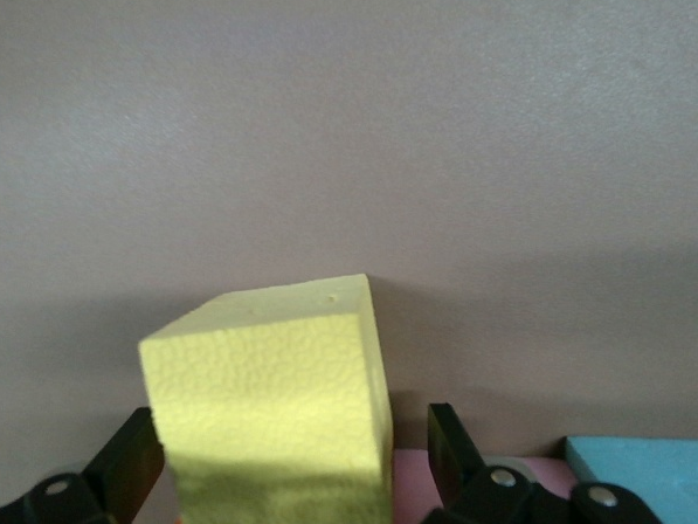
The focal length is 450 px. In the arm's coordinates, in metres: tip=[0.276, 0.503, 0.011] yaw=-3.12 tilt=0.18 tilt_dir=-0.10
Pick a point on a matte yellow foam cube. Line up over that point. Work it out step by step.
Matte yellow foam cube: at (268, 393)
Going straight down, the gripper lands at: (296, 411)
Gap right in the image ≈ 0.005 m, ignoring height (the point only appears left of the landing spot because of the viewpoint)
Gap up in the image ≈ 0.028 m
Image right, in the arm's axes = (cos(yaw), sin(yaw)) = (cos(-3.12), sin(-3.12)) = (-1.000, -0.022)
Image up, in the arm's axes = (-sin(yaw), cos(yaw)) = (0.022, -1.000)
Move = gap right × image right + gap up × image up = 0.005 × (-1.000, -0.022) + 0.028 × (0.022, -1.000) = (-0.004, -0.028) m
Goal = tip + move = (0.276, 0.503) + (-0.004, -0.028) = (0.272, 0.475) m
Length of the move = √((-0.004)² + (-0.028)²) = 0.028 m
Lined up to begin with (within 0.02 m)? 0.028 ≥ 0.02, so no
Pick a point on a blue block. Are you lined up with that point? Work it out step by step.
Blue block: at (657, 469)
Going straight down, the gripper lands at: (296, 411)
Gap right in the image ≈ 0.119 m
Gap up in the image ≈ -0.012 m
Image right, in the arm's axes = (cos(yaw), sin(yaw)) = (cos(-3.12), sin(-3.12)) = (-1.000, -0.022)
Image up, in the arm's axes = (-sin(yaw), cos(yaw)) = (0.022, -1.000)
Move = gap right × image right + gap up × image up = 0.119 × (-1.000, -0.022) + (-0.012) × (0.022, -1.000) = (-0.119, 0.009) m
Goal = tip + move = (0.276, 0.503) + (-0.119, 0.009) = (0.157, 0.512) m
Length of the move = √((-0.119)² + 0.009²) = 0.119 m
Lined up (within 0.02 m)? 0.119 ≥ 0.02, so no
